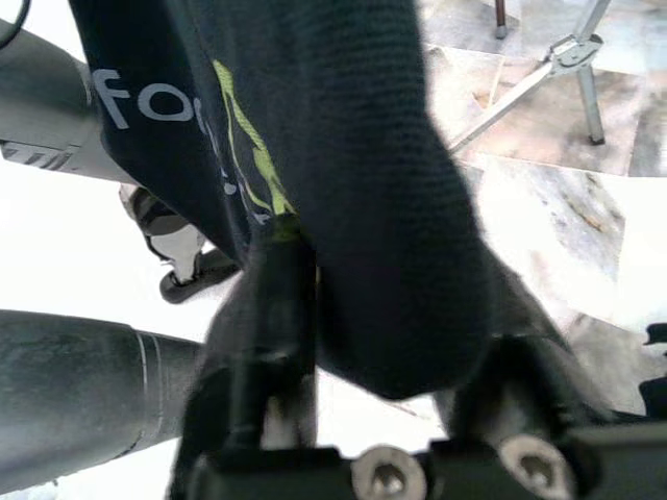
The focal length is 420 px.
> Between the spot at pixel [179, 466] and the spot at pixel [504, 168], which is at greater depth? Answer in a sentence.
The spot at pixel [504, 168] is farther.
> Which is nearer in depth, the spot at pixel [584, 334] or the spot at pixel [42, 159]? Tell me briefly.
The spot at pixel [42, 159], by the look of it.
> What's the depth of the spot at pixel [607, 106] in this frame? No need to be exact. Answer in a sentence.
I'd say 1029 mm.
